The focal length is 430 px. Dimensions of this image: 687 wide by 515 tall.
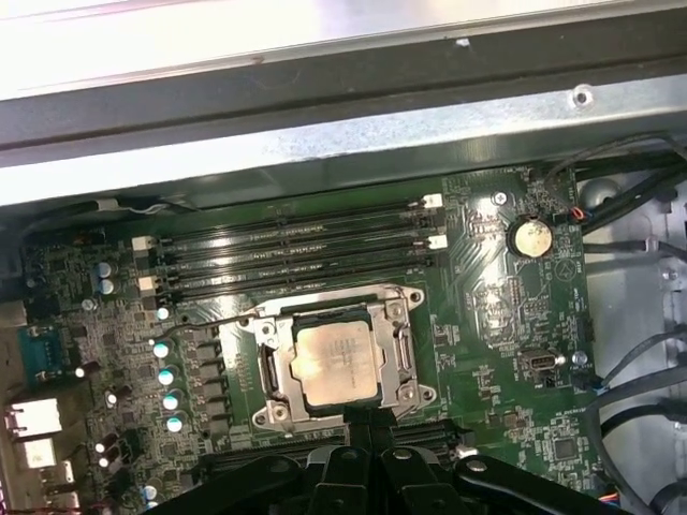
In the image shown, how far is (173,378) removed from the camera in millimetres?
232

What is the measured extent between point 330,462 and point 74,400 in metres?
0.18

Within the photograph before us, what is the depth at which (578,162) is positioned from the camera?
0.804 feet

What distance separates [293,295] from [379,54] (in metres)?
0.17

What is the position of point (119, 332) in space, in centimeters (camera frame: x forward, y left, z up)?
(23.5, 12.5, -3.9)

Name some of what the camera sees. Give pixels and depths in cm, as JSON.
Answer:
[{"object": "motherboard", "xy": [494, 279], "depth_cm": 23.7}, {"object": "cpu", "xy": [335, 362], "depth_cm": 23.0}]

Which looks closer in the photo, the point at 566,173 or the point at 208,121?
the point at 208,121

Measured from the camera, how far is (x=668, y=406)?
0.25m

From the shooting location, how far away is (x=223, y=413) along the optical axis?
9.34 inches

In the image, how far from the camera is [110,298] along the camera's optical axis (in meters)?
0.23

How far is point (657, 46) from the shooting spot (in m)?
0.08

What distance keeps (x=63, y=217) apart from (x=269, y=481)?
142mm

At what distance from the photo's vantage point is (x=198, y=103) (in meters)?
0.08

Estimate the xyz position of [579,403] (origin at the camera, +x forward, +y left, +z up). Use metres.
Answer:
(0.243, -0.136, -0.082)

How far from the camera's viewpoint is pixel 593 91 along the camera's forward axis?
81 mm
